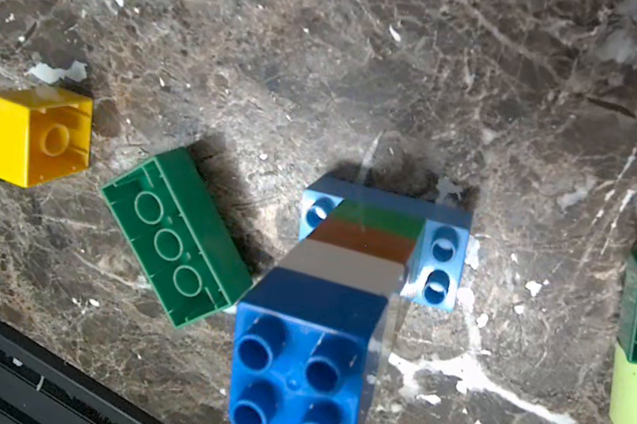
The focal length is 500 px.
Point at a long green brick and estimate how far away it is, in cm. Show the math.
Position in the image: (162, 206)
Edges: (141, 164), (215, 311)
Size in pixels = √((215 - 141)² + (311 - 164)²) = 165 px
Actual size ≈ 6.5 cm
Depth = focal length × actual size / size in pixels = 500 × 6.5 / 165 = 19.7 cm
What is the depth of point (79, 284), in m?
0.25
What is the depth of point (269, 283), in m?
0.12
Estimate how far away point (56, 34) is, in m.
0.22
